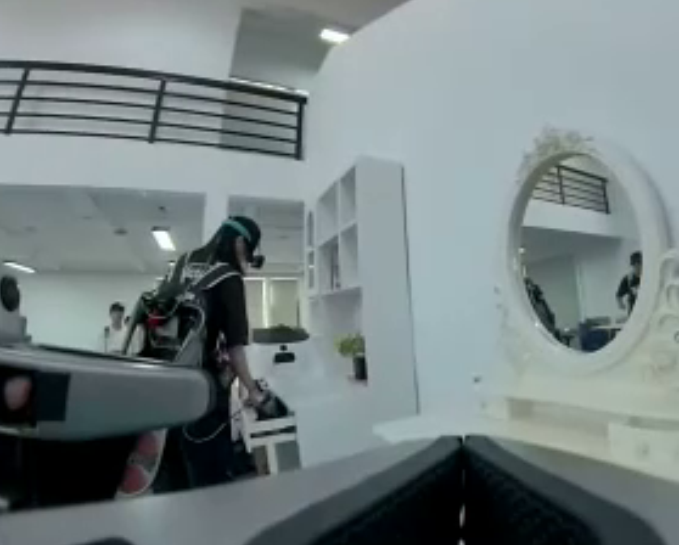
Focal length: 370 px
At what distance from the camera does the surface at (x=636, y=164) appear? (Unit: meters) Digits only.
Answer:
0.67
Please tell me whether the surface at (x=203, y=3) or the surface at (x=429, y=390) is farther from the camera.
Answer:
surface at (x=203, y=3)
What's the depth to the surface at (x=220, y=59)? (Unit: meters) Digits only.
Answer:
3.64
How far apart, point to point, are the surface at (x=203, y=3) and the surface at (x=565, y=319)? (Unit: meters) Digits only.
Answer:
4.75
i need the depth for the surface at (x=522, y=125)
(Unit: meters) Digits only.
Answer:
1.05
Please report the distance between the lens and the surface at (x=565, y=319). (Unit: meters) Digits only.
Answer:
0.91
